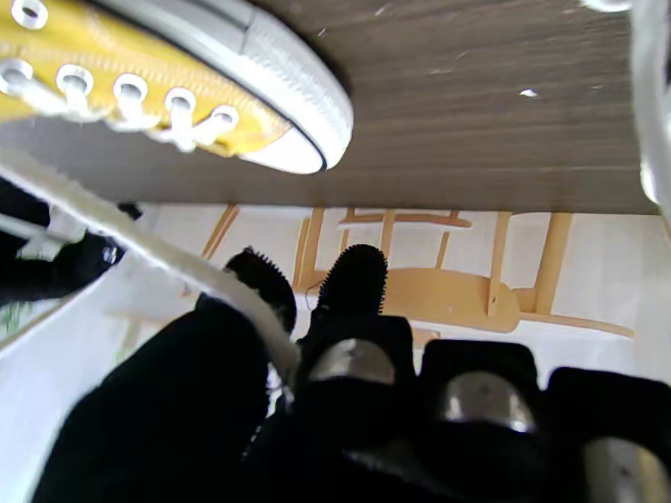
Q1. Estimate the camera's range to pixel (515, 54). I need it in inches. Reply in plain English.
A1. The distance between the lens and pixel (515, 54) is 6.6 inches.

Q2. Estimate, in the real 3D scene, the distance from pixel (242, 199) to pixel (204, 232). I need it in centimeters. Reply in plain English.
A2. The Euclidean distance from pixel (242, 199) to pixel (204, 232) measures 8.4 centimeters.

